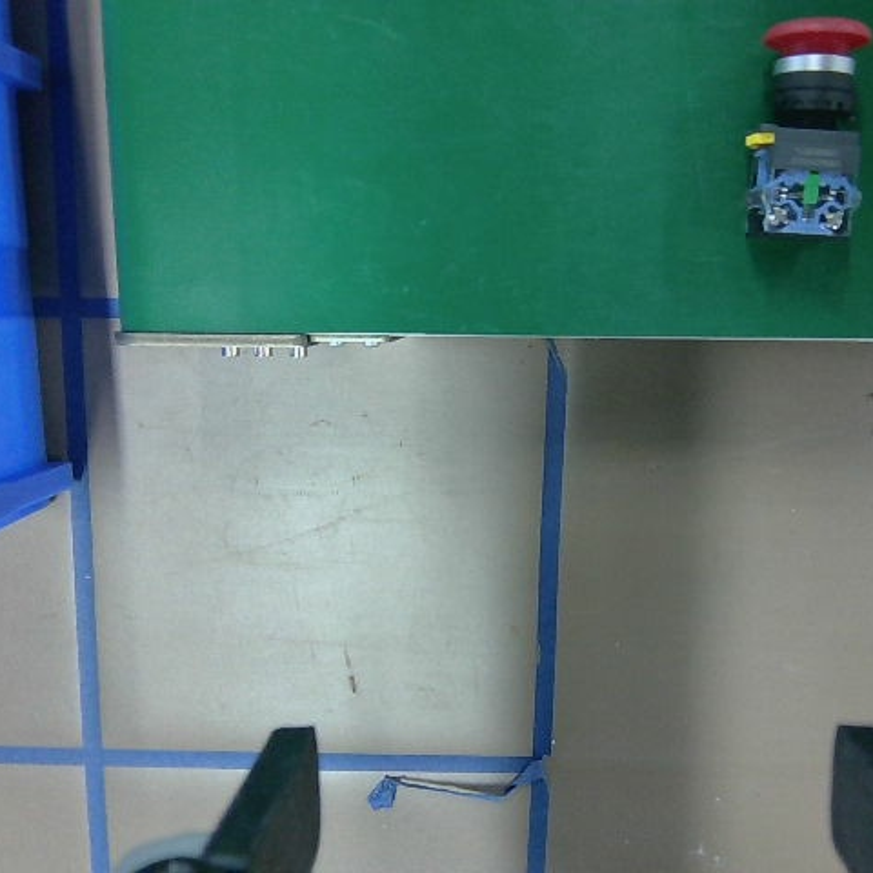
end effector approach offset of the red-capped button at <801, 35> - 18.2 centimeters
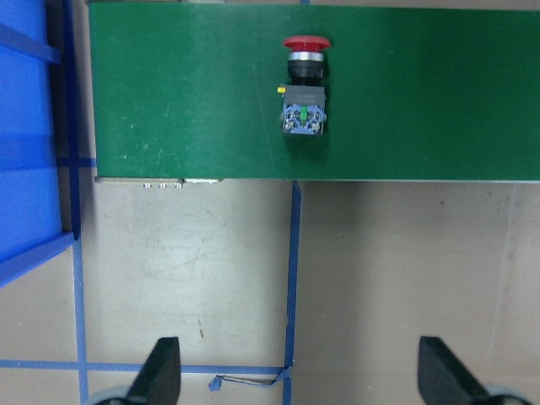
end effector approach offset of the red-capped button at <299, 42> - 19.0 centimeters
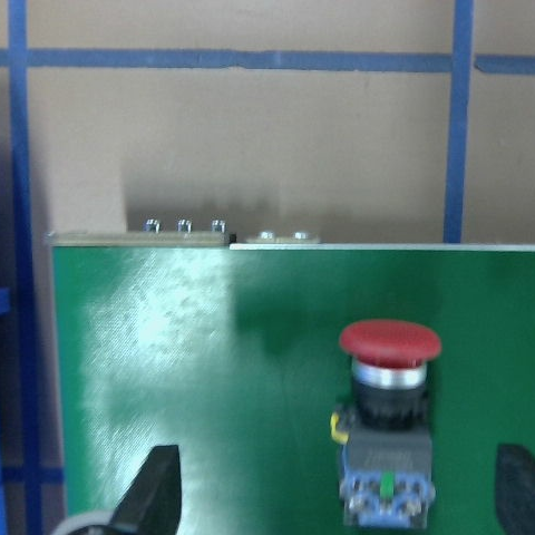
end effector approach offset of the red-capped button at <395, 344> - 5.5 centimeters
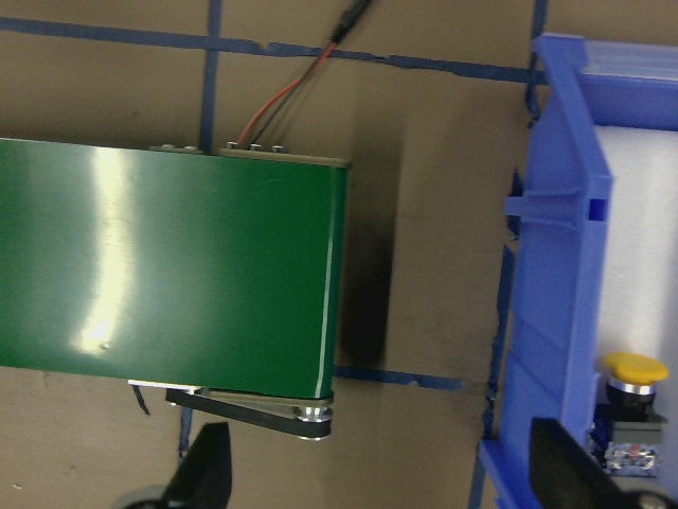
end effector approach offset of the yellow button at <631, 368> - 16.1 centimeters
